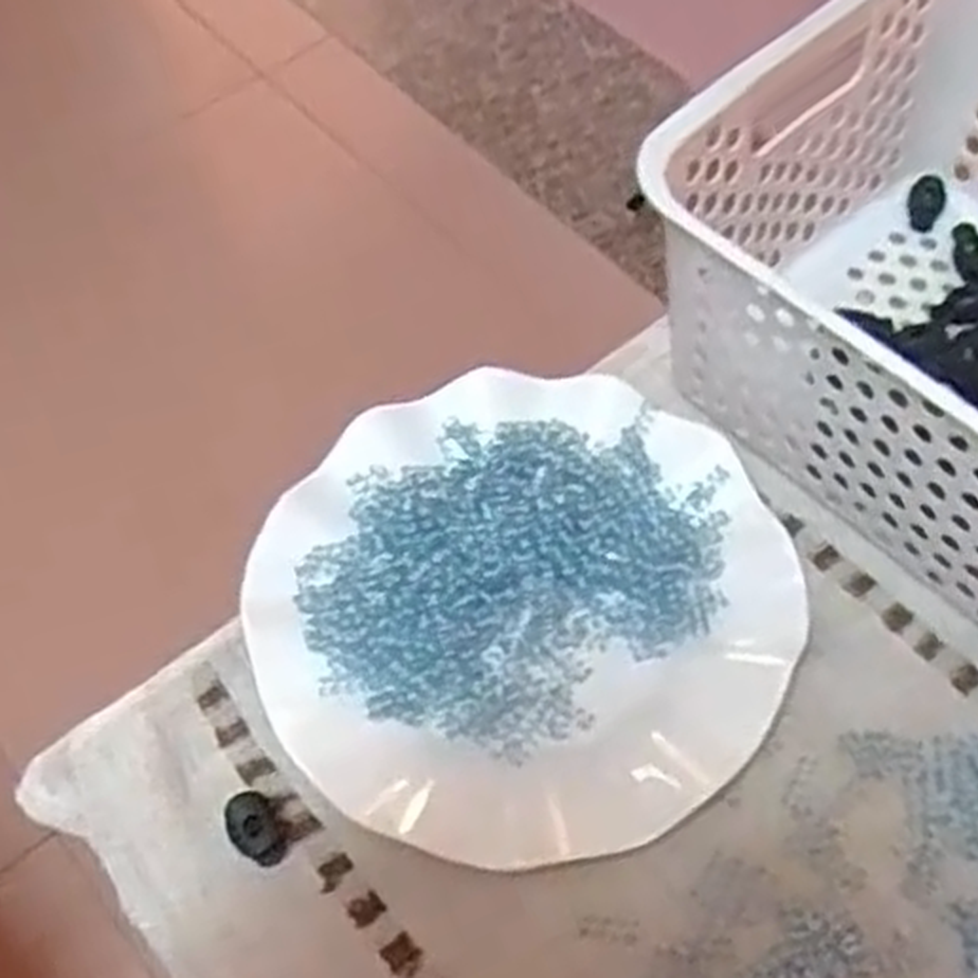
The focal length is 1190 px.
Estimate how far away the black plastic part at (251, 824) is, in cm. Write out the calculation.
Opposite edges: (259, 791), (259, 865)
Real size ≈ 2.4 cm
Size in pixels = 865 − 791 = 74 px
Distance from the camera = focal length × real size / size in pixels = 1190 × 2.4 / 74 = 38.6 cm
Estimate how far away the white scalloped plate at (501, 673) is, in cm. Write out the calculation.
Opposite edges: (241, 617), (810, 617)
Real size ≈ 20.0 cm
Size in pixels = 810 − 241 = 569 px
Distance from the camera = focal length × real size / size in pixels = 1190 × 20.0 / 569 = 41.8 cm
